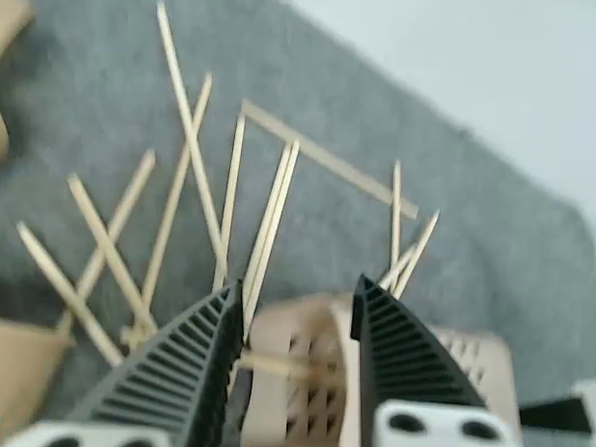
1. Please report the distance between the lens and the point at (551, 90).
Approximately 477 mm
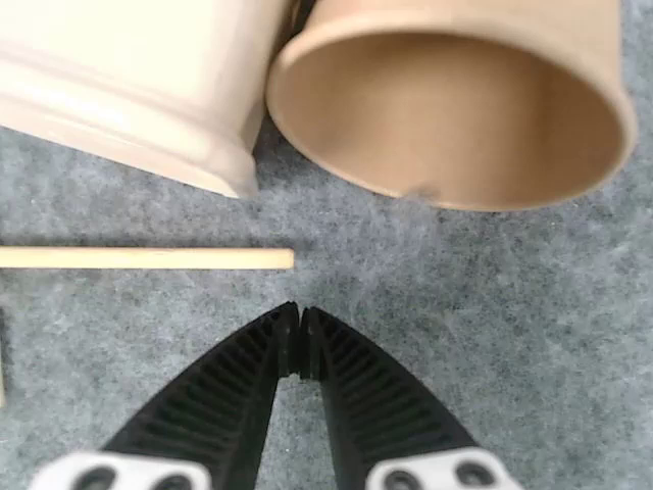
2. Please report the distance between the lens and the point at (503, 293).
Approximately 144 mm
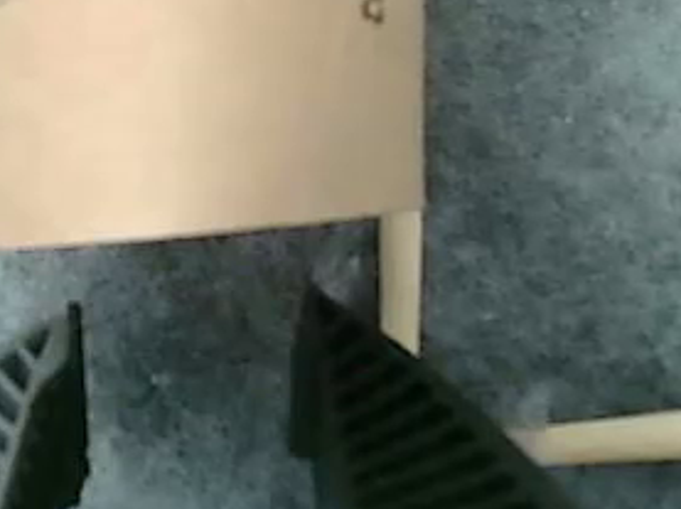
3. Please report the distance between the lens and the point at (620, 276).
Approximately 132 mm
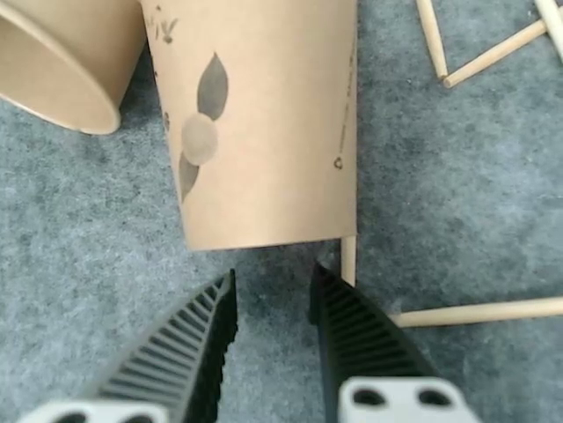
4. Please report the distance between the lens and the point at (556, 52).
Approximately 126 mm
